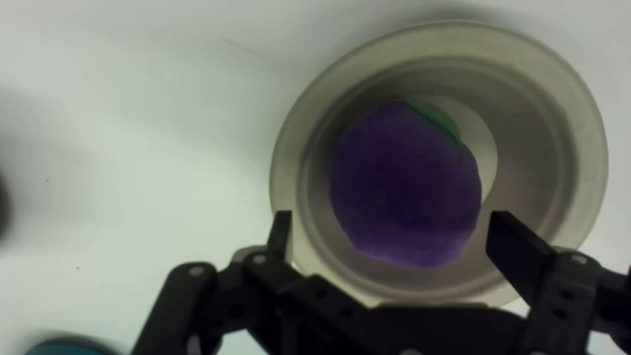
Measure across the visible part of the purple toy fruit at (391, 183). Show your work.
Real span ≈ 7.5 cm
Edges: (334, 143), (469, 237)
Apparent span = √((469 - 334)² + (237 - 143)²) = 165 px
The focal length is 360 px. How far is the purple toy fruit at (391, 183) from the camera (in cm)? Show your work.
Distance = focal length × real span / apparent span = 360 × 7.5 / 165 = 16.4 cm
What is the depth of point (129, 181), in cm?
22.7
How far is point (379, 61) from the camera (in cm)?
16.1
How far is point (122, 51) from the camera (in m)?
0.20
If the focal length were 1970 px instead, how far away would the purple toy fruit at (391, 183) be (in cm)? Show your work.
Distance = focal length × real span / apparent span = 1970 × 7.5 / 165 = 89.5 cm
